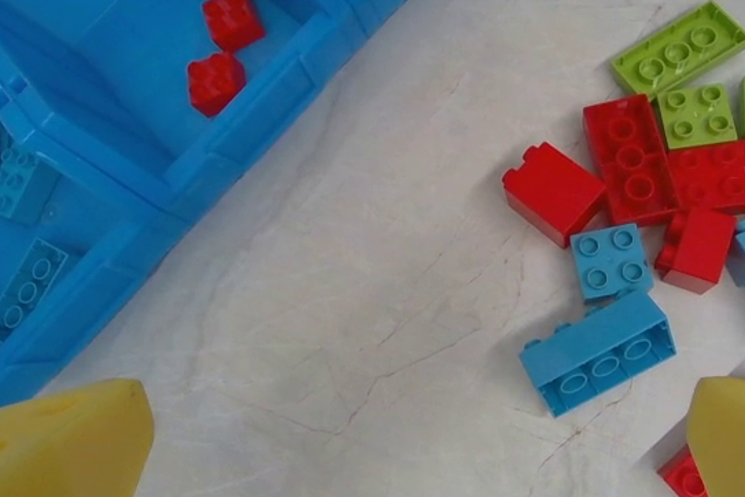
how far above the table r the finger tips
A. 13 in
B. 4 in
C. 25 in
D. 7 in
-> D
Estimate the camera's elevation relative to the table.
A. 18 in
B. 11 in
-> B
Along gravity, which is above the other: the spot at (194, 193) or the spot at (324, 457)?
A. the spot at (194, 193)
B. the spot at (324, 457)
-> A
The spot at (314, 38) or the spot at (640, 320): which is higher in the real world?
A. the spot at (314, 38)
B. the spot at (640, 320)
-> A
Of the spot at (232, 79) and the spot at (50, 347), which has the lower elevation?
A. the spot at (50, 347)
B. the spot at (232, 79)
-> B
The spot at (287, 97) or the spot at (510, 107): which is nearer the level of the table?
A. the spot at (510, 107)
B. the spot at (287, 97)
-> A
